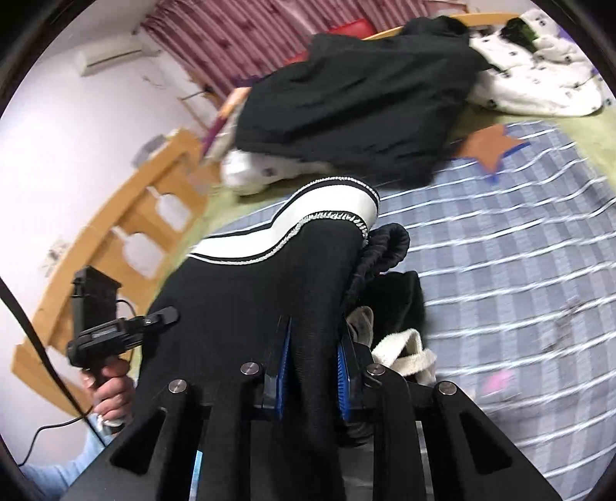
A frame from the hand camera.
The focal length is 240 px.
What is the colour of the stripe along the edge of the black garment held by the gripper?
White
Looking at this photo, what's the depth of the heaped black garment at (347, 104)?
Roughly 33.8 cm.
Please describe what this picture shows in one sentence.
A gripper holds up a black garment with a white stripe over a bed with a checked cover, where other garments lie, while a person's hand holds another device on the left.
Quick one: depth of the point at (212, 206)?
Somewhere near 102.2 cm.
What distance separates the point at (198, 163) from the camera?
Estimated at 103.6 cm.
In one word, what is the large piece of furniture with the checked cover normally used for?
Sleeping
i need the depth for the point at (128, 136)
About 116.7 cm.
